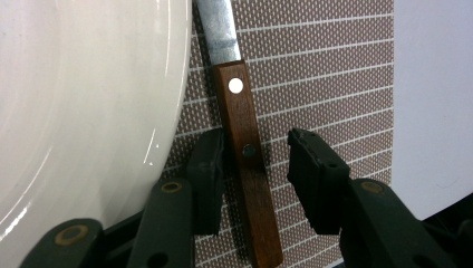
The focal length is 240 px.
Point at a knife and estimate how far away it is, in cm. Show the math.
Location: (230, 69)
Endpoints: (227, 135), (257, 129)
Size in the image = √((257 − 227)² + (135 − 129)²) = 31 px
Physical size ≈ 1.2 cm
Depth = focal length × physical size ÷ size in the image = 240 × 1.2 ÷ 31 = 9.3 cm
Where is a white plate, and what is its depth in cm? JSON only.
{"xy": [94, 53], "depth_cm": 5.9}
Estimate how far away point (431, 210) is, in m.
0.18
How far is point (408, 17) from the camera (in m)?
0.14
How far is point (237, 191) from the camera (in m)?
0.11
